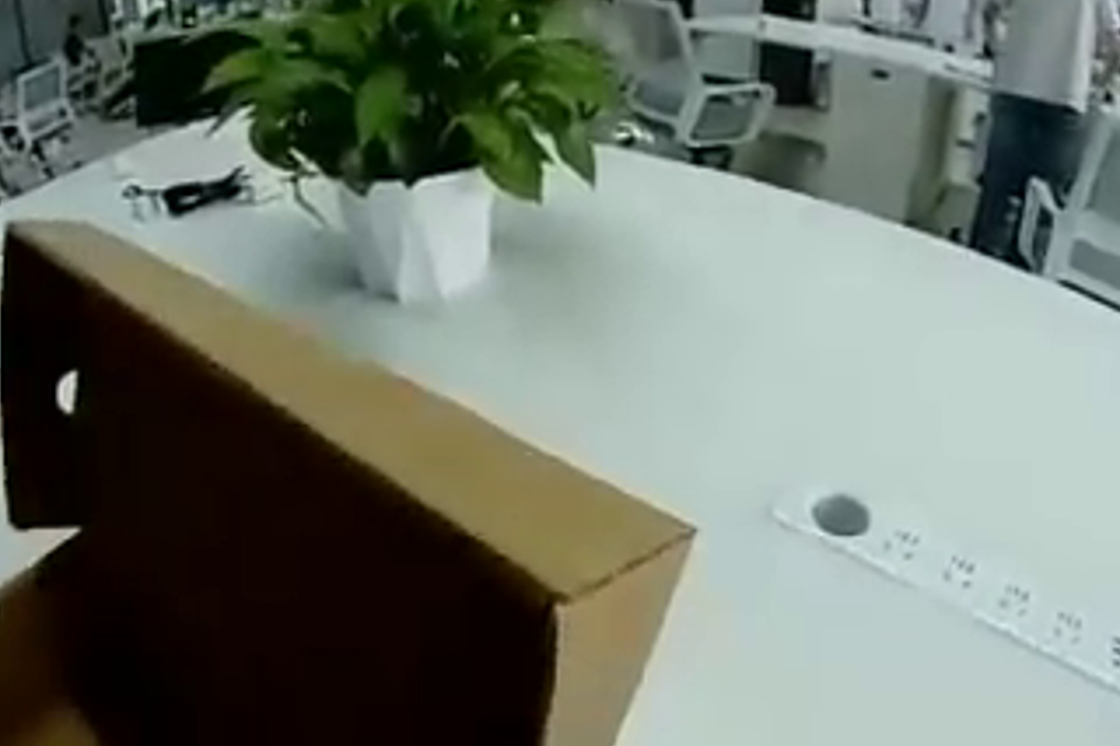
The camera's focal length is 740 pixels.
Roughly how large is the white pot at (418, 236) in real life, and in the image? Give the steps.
Real size ≈ 13.4 cm
Opposite edges: (351, 250), (489, 230)
Apparent size = √((489 − 351)² + (250 − 230)²) = 139 px
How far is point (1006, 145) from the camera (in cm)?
205.9
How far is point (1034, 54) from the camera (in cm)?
172.5
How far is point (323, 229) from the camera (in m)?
0.860
